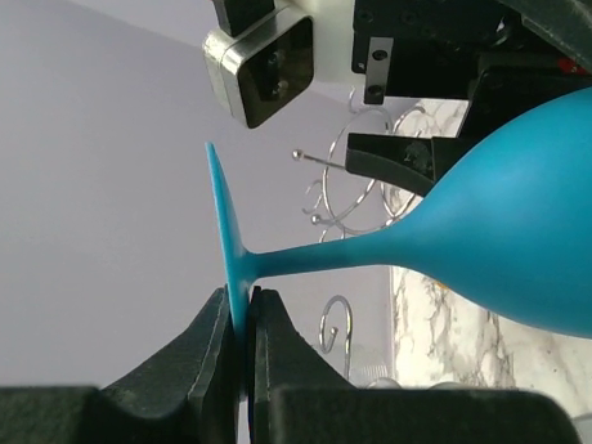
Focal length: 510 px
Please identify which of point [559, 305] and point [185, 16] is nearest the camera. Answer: point [559, 305]
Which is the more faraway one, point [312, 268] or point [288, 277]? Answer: point [288, 277]
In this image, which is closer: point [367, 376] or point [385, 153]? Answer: point [385, 153]
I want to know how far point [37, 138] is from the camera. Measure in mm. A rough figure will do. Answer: 688
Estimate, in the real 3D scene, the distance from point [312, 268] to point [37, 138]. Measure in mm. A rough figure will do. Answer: 663
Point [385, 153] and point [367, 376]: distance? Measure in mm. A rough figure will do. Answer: 640
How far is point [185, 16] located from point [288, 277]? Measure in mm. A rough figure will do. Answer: 459
